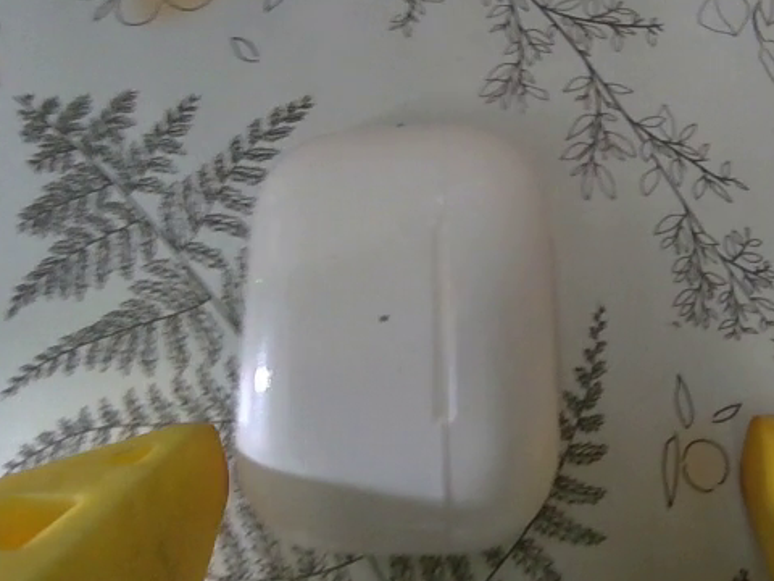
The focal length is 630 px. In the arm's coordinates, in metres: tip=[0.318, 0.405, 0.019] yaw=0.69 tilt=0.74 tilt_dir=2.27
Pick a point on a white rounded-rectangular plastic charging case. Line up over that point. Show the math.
White rounded-rectangular plastic charging case: pixel (400, 333)
Where the gripper would land: (485, 451)
Gap right in the image ~ -0.012 m
Gap up in the image ~ 0.017 m
Image right, in the arm's axes = (cos(yaw), sin(yaw)) = (cos(0.69), sin(0.69)) = (0.771, 0.637)
Image up, in the arm's axes = (-sin(yaw), cos(yaw)) = (-0.637, 0.771)
Move = gap right * image right + gap up * image up = -0.012 * (0.771, 0.637) + 0.017 * (-0.637, 0.771) = (-0.020, 0.005) m
Goal = tip + move = (0.318, 0.405) + (-0.020, 0.005) = (0.298, 0.410) m
Distance to move = sqrt((-0.020)**2 + 0.005**2) = 0.021 m
Lined up to begin with (within 0.02 m)? 0.021 >= 0.02, so no
